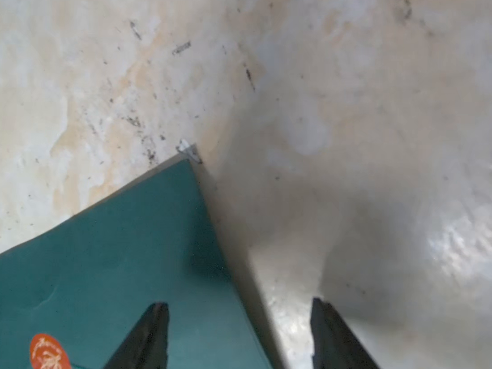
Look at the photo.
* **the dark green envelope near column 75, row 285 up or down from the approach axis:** down
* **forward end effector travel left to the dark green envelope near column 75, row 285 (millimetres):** 35
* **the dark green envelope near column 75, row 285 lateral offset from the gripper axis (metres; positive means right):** -0.072
